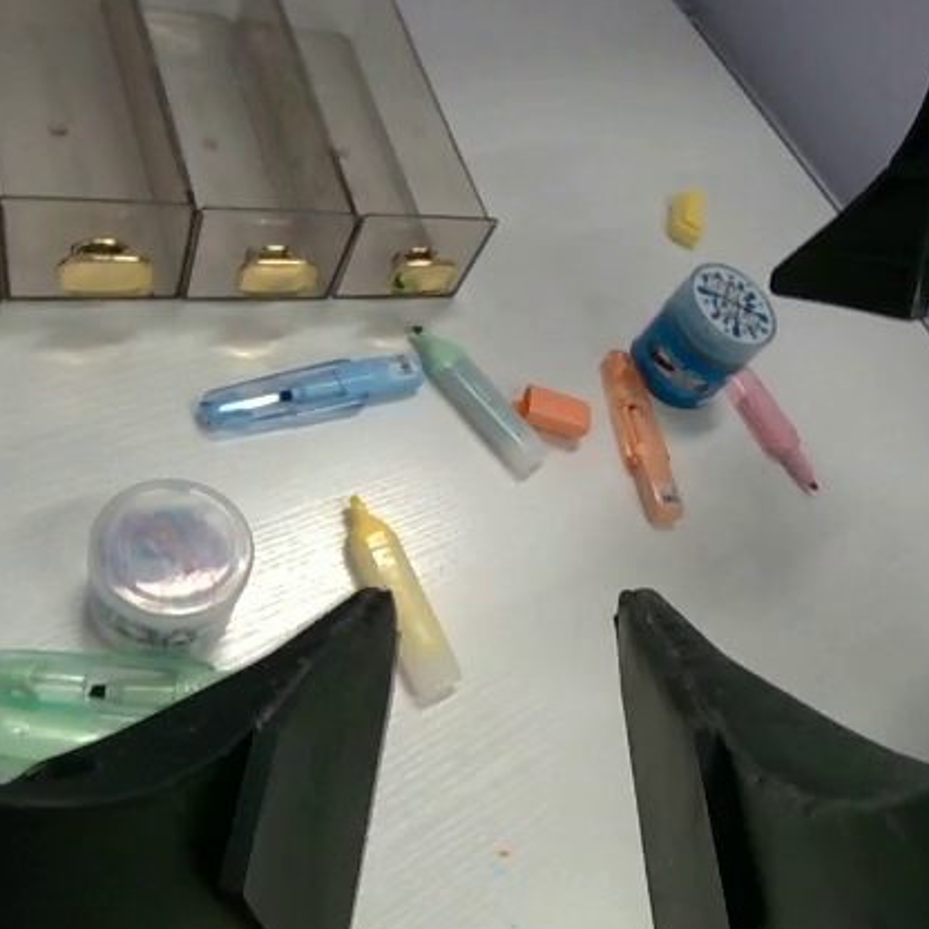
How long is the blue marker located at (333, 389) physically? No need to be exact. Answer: 5 inches.
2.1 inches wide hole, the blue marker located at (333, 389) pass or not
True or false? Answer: True.
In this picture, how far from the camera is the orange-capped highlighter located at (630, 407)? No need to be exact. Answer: 21 inches.
